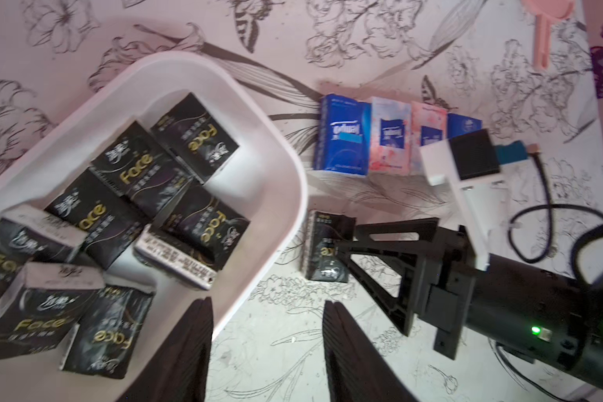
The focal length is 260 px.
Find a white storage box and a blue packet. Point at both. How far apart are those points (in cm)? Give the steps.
White storage box: at (259, 184), depth ≈ 26.2 cm
Blue packet: at (346, 114), depth ≈ 26.1 cm
Offset in the image plane ≈ 10.7 cm
Depth offset = 26.2 - 26.1 = 0.1 cm
Straight-line distance = √(offset in the image plane² + depth offset²) = √(10.7² + 0.1²) = 10.7 cm
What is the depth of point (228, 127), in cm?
25.0
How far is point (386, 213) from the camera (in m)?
0.306
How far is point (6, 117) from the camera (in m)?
0.208
